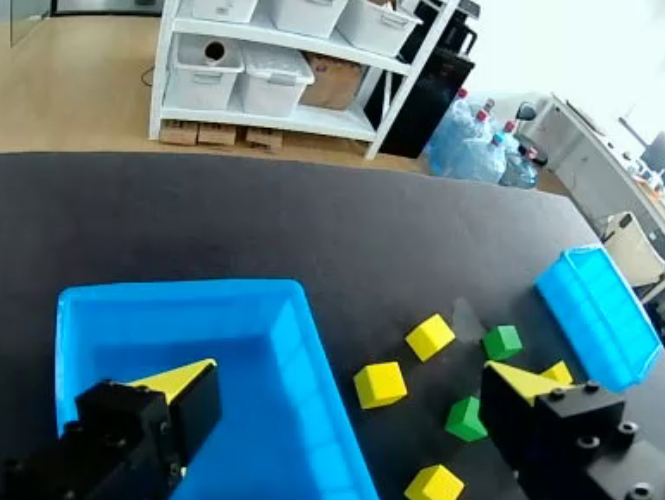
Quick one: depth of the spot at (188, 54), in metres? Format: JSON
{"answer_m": 1.21}
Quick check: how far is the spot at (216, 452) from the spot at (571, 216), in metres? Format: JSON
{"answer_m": 0.85}
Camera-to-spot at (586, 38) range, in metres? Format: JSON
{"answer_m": 2.02}
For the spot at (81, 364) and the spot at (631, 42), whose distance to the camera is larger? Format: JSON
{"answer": "spot at (631, 42)"}
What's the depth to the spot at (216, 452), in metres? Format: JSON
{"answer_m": 0.22}
